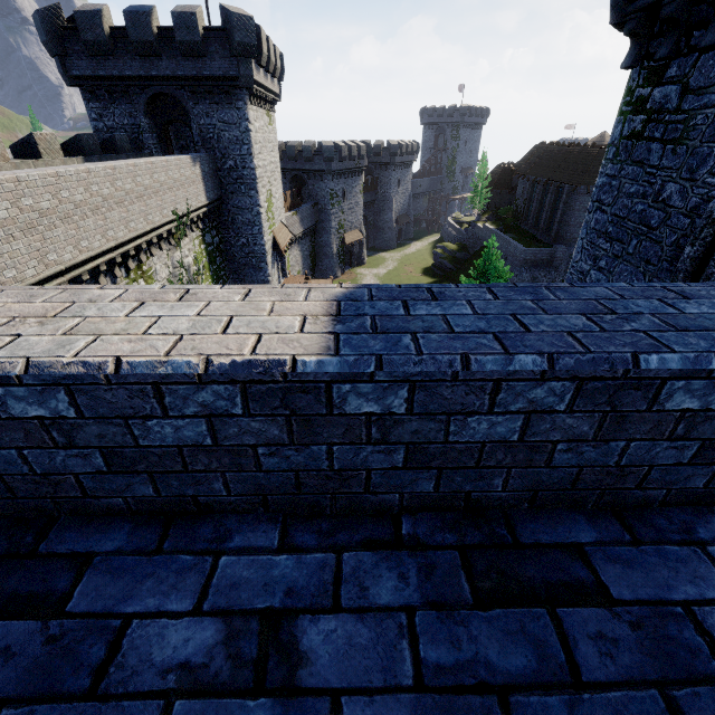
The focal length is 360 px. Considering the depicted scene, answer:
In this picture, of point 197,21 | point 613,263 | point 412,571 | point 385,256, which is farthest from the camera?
point 385,256

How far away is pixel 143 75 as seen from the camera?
20.6m

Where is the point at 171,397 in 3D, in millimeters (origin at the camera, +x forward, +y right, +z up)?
(1594, -829, -177)

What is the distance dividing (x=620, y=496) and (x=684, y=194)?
7.25 meters

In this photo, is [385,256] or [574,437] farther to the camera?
[385,256]

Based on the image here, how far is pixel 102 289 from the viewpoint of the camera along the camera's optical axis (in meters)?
2.23

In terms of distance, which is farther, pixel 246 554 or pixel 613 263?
pixel 613 263

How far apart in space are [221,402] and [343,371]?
577 millimetres

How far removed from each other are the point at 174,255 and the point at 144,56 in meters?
11.9

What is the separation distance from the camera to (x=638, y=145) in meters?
7.44

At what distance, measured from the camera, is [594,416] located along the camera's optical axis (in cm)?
170

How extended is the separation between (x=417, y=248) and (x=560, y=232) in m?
31.7

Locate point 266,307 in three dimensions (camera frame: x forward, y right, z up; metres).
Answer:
(2.00, -0.51, 0.28)

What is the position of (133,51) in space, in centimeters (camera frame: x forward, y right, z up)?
(2006, -1257, 1715)

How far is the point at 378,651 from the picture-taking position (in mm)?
1497

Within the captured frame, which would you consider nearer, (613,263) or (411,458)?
(411,458)

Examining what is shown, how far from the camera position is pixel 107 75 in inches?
808

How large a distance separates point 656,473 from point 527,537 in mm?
776

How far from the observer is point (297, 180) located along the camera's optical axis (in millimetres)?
49844

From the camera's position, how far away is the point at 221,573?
68.8 inches

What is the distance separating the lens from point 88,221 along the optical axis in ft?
39.1

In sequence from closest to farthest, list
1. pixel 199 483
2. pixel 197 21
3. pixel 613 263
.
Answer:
pixel 199 483
pixel 613 263
pixel 197 21

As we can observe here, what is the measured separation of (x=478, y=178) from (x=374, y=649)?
60.5m
